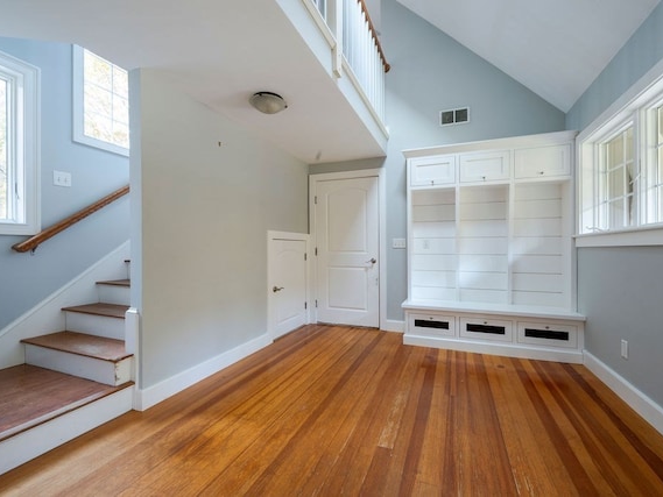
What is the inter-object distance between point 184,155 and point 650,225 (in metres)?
3.03

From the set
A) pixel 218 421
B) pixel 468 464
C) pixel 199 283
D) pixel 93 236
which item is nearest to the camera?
pixel 468 464

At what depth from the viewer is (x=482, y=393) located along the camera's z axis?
2.10 meters

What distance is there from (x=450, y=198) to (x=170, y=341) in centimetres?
309

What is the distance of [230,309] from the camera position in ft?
8.78

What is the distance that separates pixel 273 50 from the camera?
1.75m

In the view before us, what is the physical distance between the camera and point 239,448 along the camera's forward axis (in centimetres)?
157

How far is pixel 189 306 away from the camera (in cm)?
228

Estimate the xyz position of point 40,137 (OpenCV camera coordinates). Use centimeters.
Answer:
(-230, -87, 246)

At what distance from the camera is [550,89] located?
9.61 feet

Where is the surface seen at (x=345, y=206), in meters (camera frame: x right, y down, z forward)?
(0.19, -0.54, 3.91)

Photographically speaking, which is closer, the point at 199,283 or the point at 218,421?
the point at 218,421

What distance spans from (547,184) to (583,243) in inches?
30.6

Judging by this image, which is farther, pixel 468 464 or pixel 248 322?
pixel 248 322

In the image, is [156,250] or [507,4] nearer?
[156,250]

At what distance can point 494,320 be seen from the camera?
113 inches

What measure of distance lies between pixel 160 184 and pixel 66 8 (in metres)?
0.93

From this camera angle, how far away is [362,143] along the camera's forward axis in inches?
130

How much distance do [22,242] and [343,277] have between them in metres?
2.98

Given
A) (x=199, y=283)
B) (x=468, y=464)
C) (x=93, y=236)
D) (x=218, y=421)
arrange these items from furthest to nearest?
(x=93, y=236)
(x=199, y=283)
(x=218, y=421)
(x=468, y=464)

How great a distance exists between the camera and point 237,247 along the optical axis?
278 cm

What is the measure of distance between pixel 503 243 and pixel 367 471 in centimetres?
276

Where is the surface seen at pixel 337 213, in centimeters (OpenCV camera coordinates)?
(8, -46, 395)
